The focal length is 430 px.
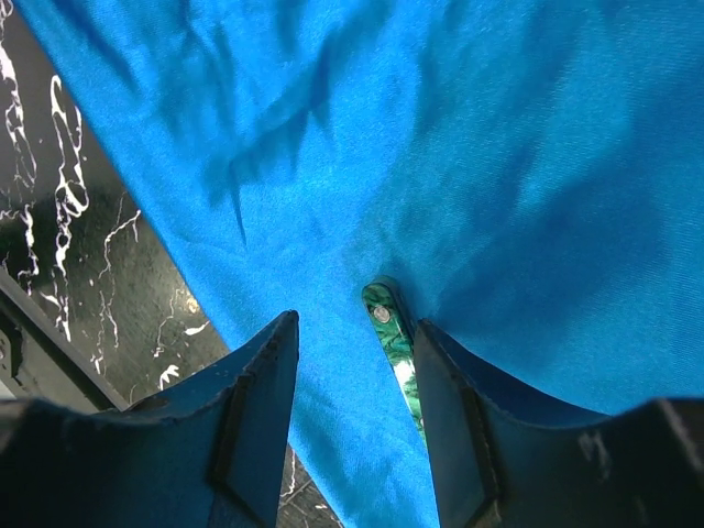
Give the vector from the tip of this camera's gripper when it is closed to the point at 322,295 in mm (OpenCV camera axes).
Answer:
(-12, -9, 23)

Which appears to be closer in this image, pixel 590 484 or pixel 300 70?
pixel 590 484

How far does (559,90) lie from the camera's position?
105mm

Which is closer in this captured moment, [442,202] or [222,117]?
[442,202]

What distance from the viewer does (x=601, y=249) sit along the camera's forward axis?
0.115 m

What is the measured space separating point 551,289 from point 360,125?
7.7 centimetres

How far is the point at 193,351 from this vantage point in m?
0.237

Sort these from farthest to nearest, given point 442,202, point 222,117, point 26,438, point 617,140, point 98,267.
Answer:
point 98,267
point 222,117
point 442,202
point 617,140
point 26,438

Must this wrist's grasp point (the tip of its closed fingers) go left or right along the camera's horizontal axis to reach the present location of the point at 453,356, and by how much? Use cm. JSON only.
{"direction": "right", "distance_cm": 2.5}

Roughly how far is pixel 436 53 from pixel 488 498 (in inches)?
4.23

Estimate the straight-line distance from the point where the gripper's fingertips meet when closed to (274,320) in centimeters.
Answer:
2.7

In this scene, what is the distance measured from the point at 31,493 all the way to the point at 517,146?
0.118 m

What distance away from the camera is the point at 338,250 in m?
0.160

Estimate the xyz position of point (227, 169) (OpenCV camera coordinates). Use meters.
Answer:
(-0.052, -0.040, 0.172)

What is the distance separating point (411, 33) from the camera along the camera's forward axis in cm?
11.9

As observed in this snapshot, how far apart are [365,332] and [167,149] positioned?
4.55 inches

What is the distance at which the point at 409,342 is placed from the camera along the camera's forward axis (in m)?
0.152

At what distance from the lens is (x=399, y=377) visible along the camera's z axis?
0.523 feet

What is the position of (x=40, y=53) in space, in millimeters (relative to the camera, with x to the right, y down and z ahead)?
(-154, -105, 207)

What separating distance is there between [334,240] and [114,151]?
12.2 cm

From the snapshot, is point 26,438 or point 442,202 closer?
point 26,438

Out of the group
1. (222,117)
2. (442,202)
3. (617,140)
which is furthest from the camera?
(222,117)

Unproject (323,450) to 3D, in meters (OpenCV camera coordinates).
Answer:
(-0.015, 0.087, 0.204)

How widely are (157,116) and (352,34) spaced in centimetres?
9.9

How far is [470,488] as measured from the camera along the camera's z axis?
0.245ft

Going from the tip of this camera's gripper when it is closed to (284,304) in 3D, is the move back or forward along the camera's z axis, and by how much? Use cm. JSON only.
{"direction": "forward", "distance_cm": 3.5}

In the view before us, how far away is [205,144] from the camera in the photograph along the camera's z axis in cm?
17.3
